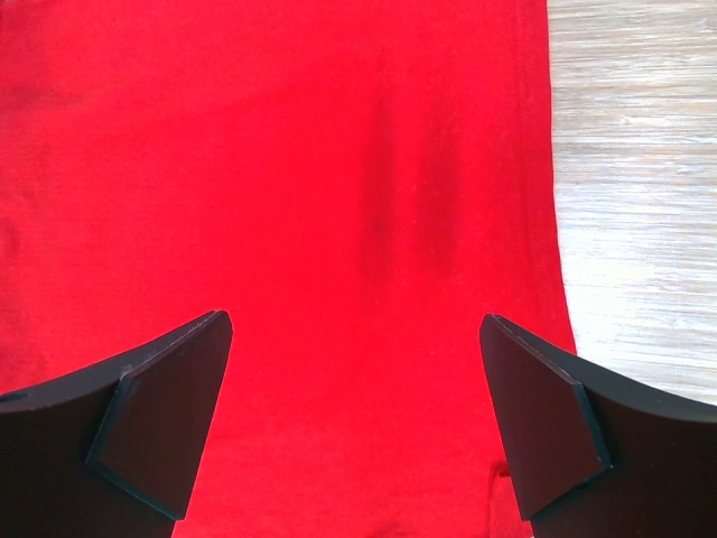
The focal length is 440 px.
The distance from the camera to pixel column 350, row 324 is 30.9 cm.
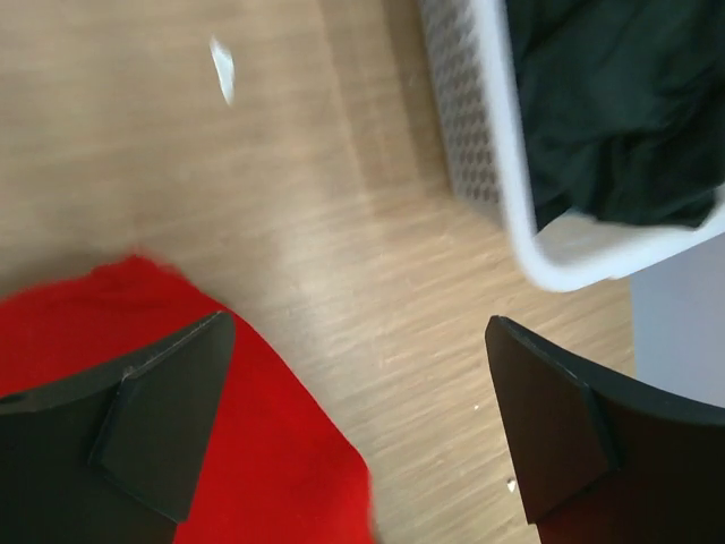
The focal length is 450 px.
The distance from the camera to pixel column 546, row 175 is 23.7 cm.
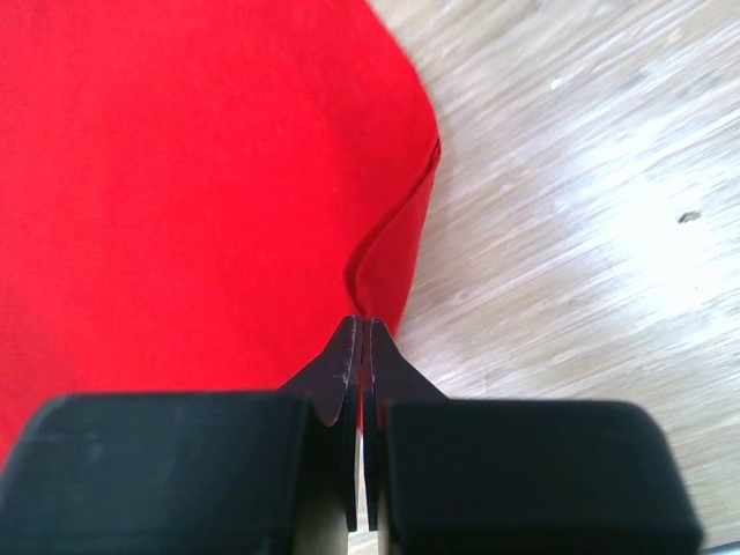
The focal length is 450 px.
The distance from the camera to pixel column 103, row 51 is 26.5 cm.
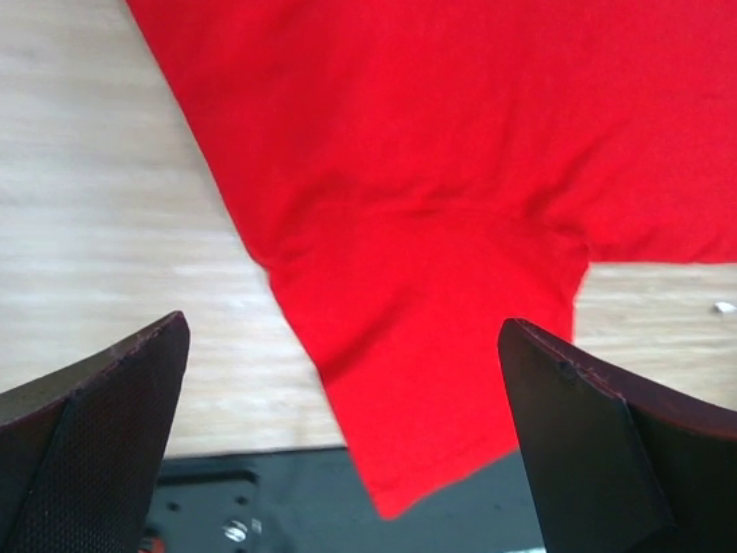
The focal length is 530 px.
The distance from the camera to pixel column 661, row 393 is 9.1 cm.
